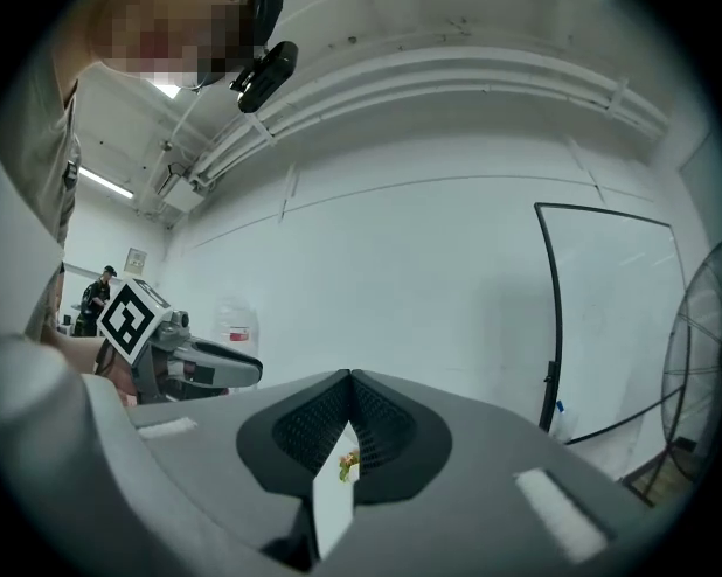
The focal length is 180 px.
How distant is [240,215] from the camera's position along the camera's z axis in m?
1.666

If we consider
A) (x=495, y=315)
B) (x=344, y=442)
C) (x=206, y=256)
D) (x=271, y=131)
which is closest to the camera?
(x=344, y=442)

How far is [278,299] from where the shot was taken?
1.171 m

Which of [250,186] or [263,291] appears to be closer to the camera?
[263,291]

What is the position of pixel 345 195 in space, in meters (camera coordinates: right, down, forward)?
(-0.109, -0.662, 1.168)

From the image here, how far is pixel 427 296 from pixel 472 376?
44.1 centimetres

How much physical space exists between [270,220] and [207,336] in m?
1.364

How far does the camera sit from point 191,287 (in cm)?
182.1

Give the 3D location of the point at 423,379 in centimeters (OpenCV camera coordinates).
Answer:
(29.9, 43.1, 77.0)

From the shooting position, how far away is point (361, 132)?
130.8cm

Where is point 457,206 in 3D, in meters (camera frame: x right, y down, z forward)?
(0.546, -0.462, 0.879)

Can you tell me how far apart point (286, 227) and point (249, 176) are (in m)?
1.424

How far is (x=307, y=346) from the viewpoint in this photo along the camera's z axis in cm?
101.6

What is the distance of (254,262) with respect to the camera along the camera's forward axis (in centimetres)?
136.5

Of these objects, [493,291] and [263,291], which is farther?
[263,291]

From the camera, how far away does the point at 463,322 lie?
76.4 centimetres

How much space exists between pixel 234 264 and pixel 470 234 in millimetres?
1919

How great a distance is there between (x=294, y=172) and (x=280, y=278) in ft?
3.558

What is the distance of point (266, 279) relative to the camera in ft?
4.126

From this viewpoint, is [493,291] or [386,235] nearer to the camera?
[493,291]

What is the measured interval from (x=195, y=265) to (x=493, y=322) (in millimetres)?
3171

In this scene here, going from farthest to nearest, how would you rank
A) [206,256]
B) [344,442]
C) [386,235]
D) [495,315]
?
1. [206,256]
2. [386,235]
3. [495,315]
4. [344,442]

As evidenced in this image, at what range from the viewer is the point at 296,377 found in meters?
0.997
